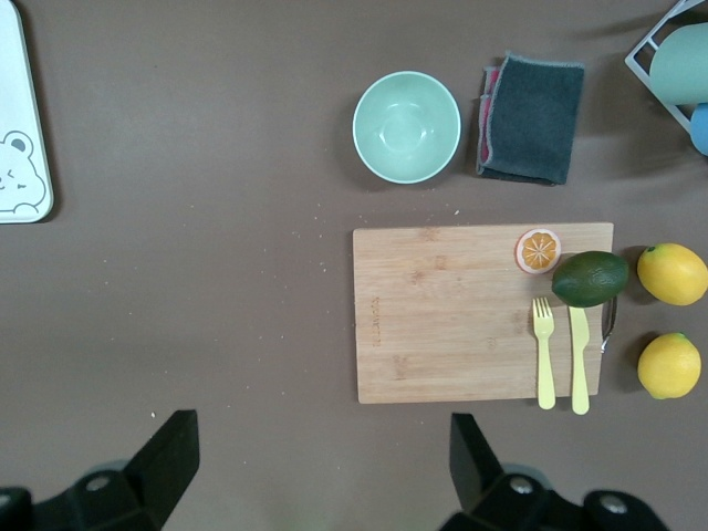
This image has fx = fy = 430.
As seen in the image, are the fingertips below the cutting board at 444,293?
Yes.

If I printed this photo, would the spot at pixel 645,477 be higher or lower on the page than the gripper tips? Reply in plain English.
The spot at pixel 645,477 is lower in the photo.

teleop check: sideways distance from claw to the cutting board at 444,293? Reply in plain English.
That's 12.7 cm to the right.

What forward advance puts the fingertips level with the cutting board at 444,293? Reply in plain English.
38.6 cm forward.

